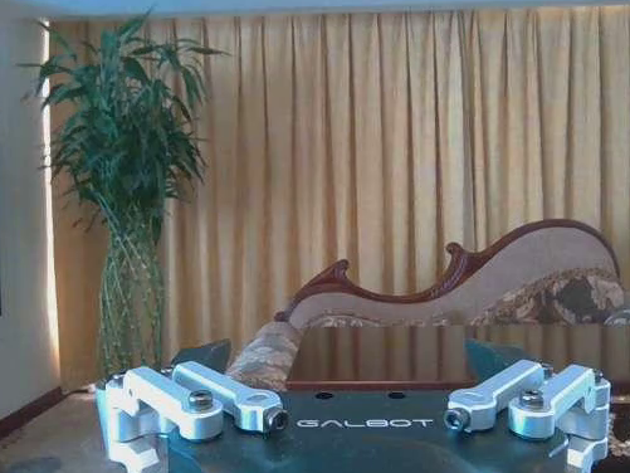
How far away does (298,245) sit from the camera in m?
3.03

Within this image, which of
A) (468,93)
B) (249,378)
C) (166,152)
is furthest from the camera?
(468,93)

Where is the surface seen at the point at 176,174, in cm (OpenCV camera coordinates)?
(-75.9, -34.2, 273.2)

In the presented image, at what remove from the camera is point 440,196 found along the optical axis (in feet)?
9.67

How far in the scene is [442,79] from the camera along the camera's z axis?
2.92 m

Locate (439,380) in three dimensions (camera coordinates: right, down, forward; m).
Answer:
(0.219, 0.254, 0.870)

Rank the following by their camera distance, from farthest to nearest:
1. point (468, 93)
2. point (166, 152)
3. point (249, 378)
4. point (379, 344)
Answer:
point (468, 93), point (166, 152), point (249, 378), point (379, 344)

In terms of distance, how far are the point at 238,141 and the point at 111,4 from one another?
984mm

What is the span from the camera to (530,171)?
2943mm

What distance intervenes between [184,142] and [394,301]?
50.25 inches

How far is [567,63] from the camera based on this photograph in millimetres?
2922

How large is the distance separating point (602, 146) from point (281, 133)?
76.52 inches

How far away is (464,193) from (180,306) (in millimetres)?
1836

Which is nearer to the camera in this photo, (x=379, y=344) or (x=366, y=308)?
(x=379, y=344)

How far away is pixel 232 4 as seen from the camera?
267.3 cm

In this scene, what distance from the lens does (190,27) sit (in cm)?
300.9

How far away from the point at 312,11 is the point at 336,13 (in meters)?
0.14

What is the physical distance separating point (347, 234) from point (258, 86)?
1.05 meters

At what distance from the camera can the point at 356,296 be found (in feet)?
8.05

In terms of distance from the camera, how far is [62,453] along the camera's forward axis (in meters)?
2.38

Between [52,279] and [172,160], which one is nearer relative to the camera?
[172,160]

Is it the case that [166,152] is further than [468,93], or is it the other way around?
[468,93]

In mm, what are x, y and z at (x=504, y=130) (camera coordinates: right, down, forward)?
(1153, -646, 2979)
